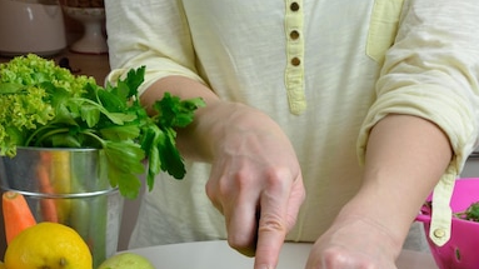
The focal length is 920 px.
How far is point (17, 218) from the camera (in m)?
1.128
